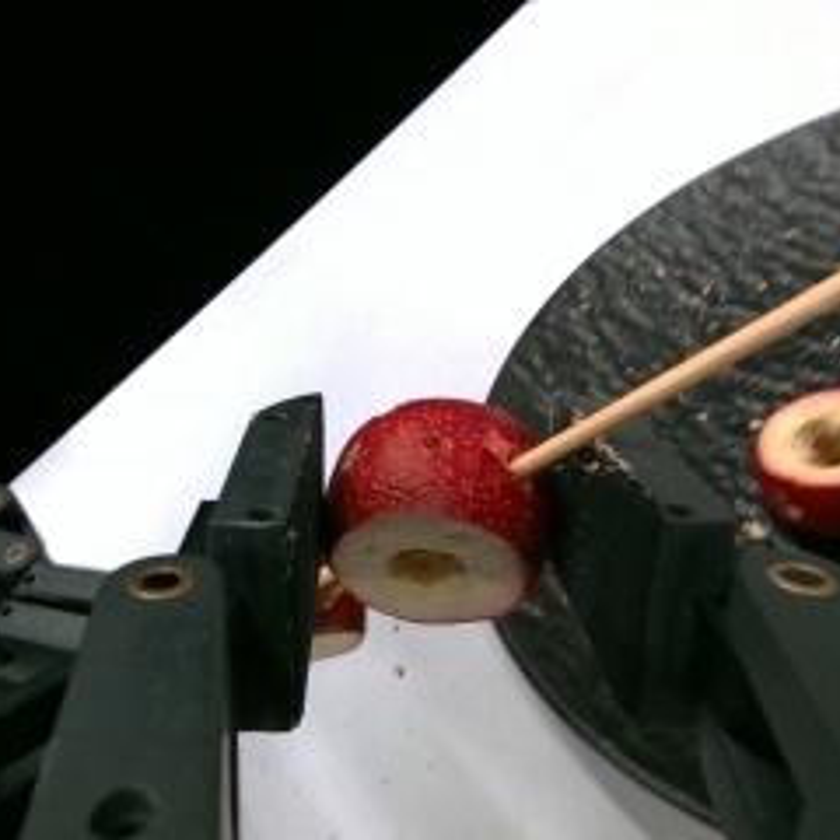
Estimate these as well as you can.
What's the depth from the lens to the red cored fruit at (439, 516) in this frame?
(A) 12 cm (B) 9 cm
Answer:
B
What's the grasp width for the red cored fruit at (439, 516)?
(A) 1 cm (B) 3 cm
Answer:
B
